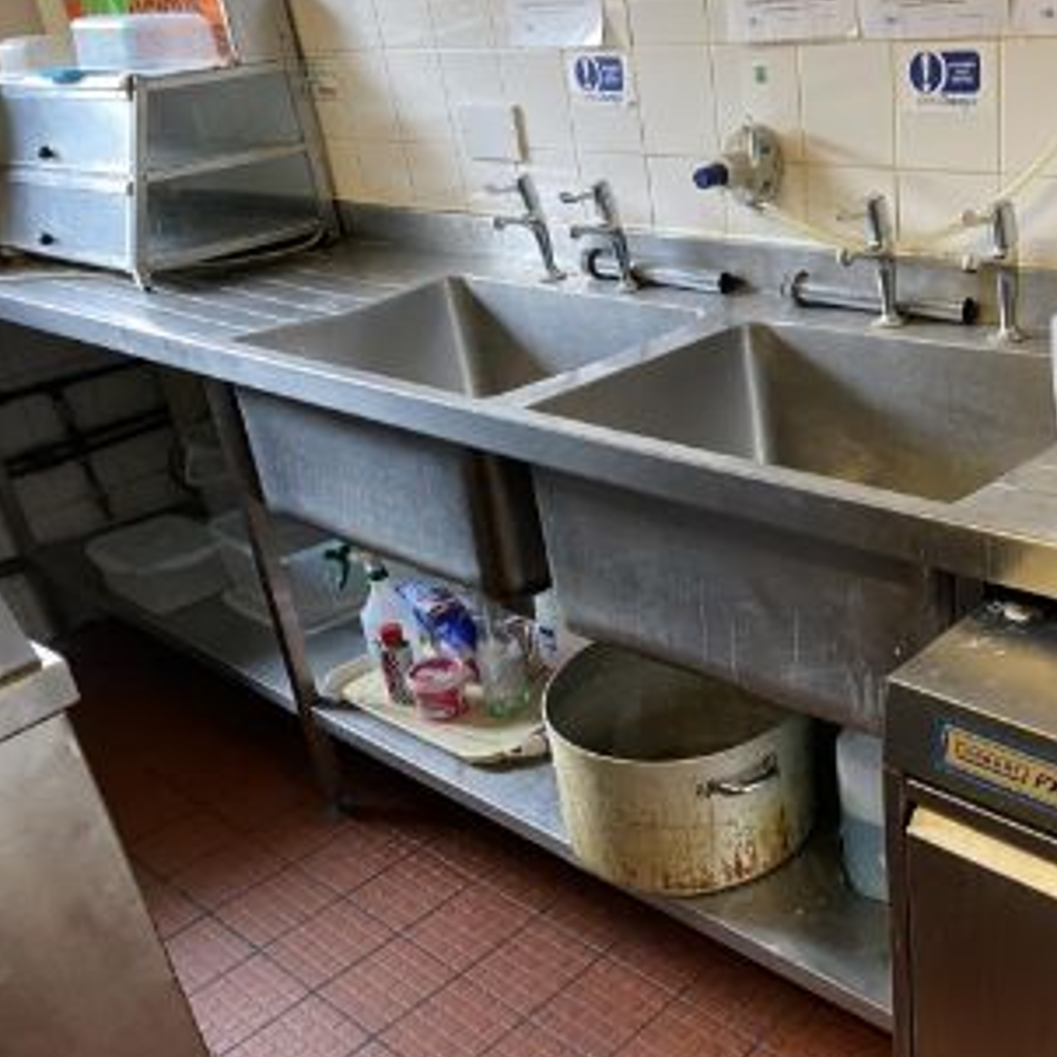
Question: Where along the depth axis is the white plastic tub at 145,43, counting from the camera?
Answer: 2.74 meters

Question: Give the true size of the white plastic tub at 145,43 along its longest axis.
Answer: 0.22 meters

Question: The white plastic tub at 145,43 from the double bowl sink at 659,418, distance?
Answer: 1.15 meters

